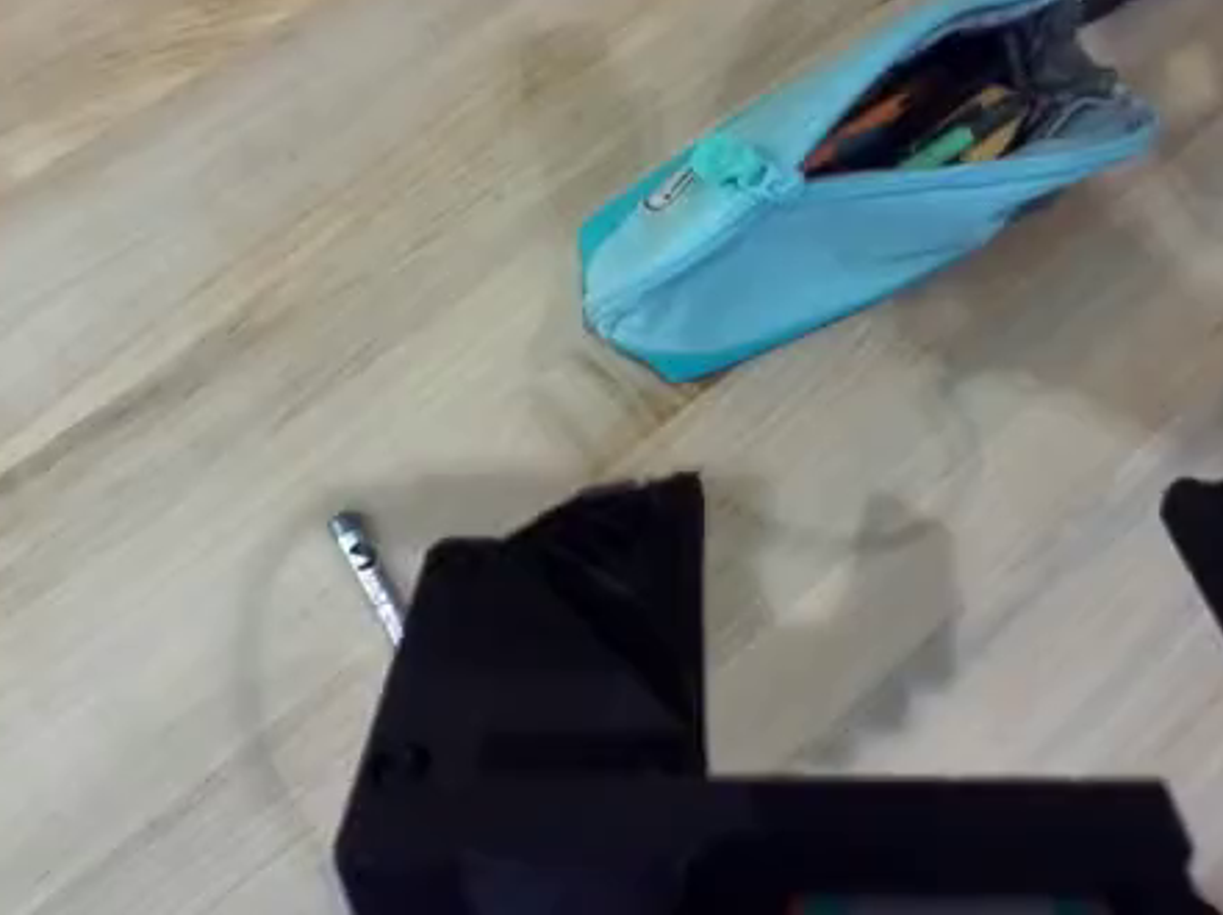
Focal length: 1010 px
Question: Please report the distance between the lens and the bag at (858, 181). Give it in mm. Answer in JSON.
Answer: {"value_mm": 340}

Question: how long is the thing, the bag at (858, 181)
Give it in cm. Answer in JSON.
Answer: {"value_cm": 23.3}

